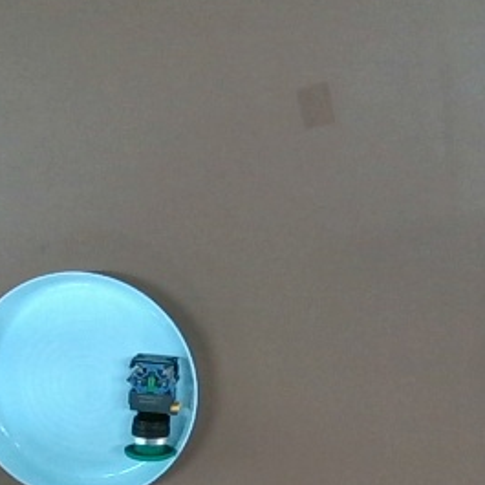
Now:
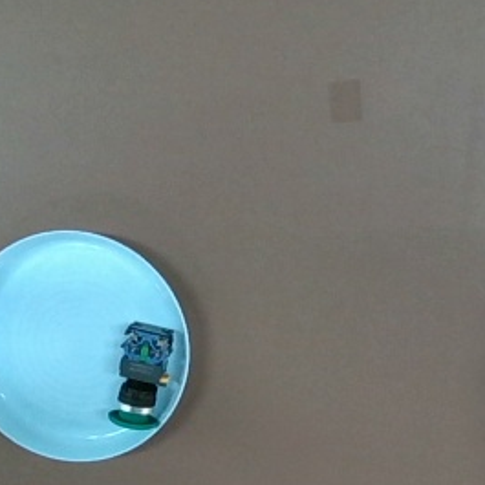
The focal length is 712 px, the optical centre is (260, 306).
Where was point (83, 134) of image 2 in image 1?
[61, 175]
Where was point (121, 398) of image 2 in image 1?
[135, 431]
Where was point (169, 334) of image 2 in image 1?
[173, 361]
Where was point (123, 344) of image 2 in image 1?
[129, 378]
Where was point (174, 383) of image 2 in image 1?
[185, 410]
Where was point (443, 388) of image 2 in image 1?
[455, 378]
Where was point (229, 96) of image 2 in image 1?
[200, 117]
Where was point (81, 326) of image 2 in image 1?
[86, 366]
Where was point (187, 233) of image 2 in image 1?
[178, 258]
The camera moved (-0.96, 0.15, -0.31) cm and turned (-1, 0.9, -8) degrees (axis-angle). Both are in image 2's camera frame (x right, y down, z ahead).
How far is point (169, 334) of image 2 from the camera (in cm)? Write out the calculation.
Match in image 1: (173, 361)
Lens distortion: small
Without the rotation = (173, 361) rotated by (1, -0.9, 8) degrees = (156, 335)
Shift in x = 156 − 169 = -13 px
Pixels from centre = 156 − 260 = -104 px
Depth = (focal length × move right − pixels from centre × move ahead) / shift = (712 × (-0.96) − (-104) × (-0.31)) / (-13) = (-683.52 − 32.24) / (-13) = -715.76 / (-13) = 55.1 cm
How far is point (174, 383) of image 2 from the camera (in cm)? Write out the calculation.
Match in image 1: (185, 410)
Lens distortion: small
Without the rotation = (185, 410) rotated by (1, -0.9, 8) degrees = (161, 385)
Shift in x = 161 − 174 = -13 px
Pixels from centre = 161 − 260 = -99 px
Depth = (focal length × move right − pixels from centre × move ahead) / shift = (712 × (-0.96) − (-99) × (-0.31)) / (-13) = (-683.52 − 30.69) / (-13) = -714.21 / (-13) = 54.9 cm
